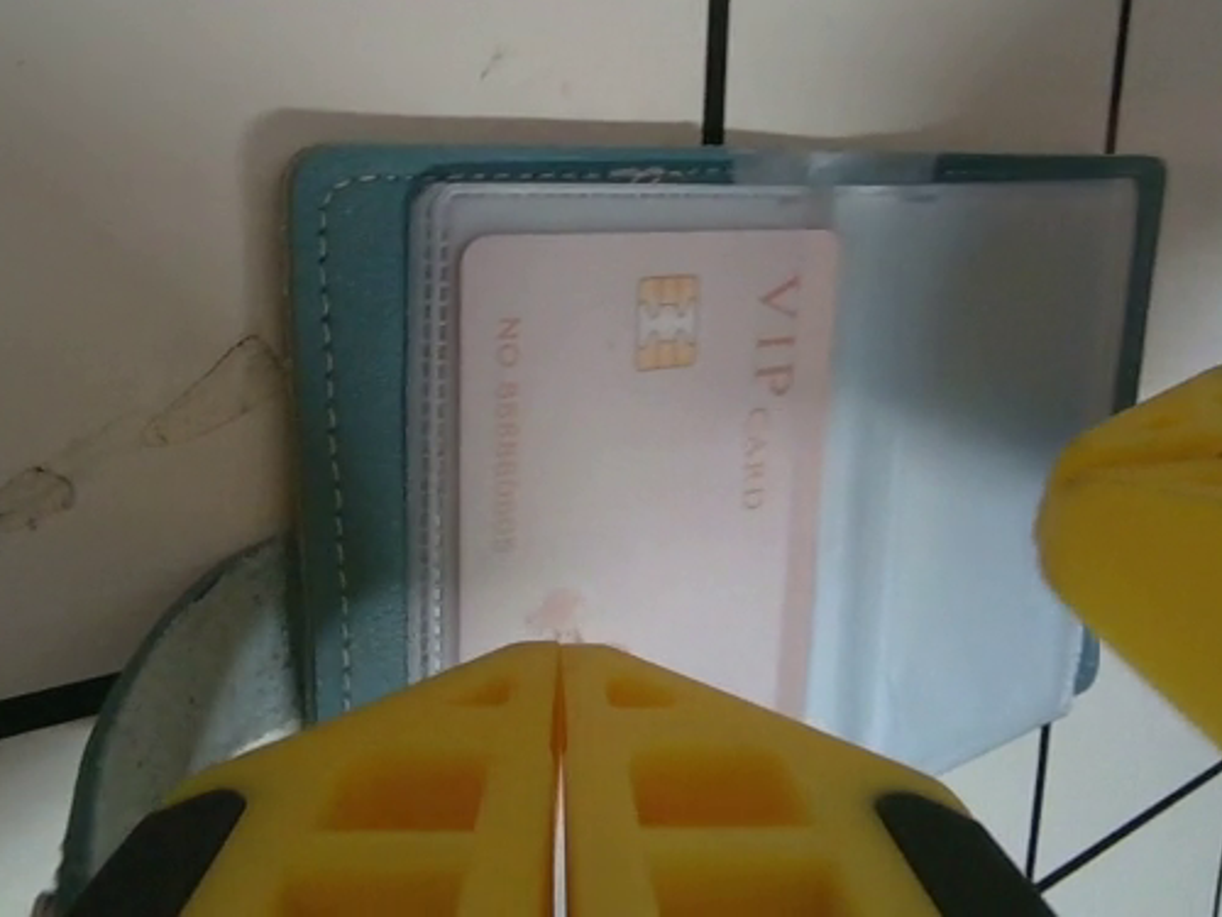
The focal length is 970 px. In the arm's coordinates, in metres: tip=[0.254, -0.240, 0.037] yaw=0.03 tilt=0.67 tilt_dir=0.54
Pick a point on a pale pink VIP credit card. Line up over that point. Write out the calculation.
Pale pink VIP credit card: pixel (626, 453)
Going straight down, the gripper lands at: (467, 619)
Offset right in the image ≈ 0.021 m
Offset up in the image ≈ 0.016 m
Image right, in the arm's axes = (cos(yaw), sin(yaw)) = (cos(0.03), sin(0.03)) = (1.000, 0.030)
Image up, in the arm's axes = (-sin(yaw), cos(yaw)) = (-0.030, 1.000)
Move = offset right × image right + offset up × image up = 0.021 × (1.000, 0.030) + 0.016 × (-0.030, 1.000) = (0.021, 0.017) m
Target = tip + move = (0.254, -0.240) + (0.021, 0.017) = (0.275, -0.223) m
Length of the move = √(0.021² + 0.017²) = 0.027 m
Lined up before moving (within 0.02 m)? 0.027 ≥ 0.02, so no
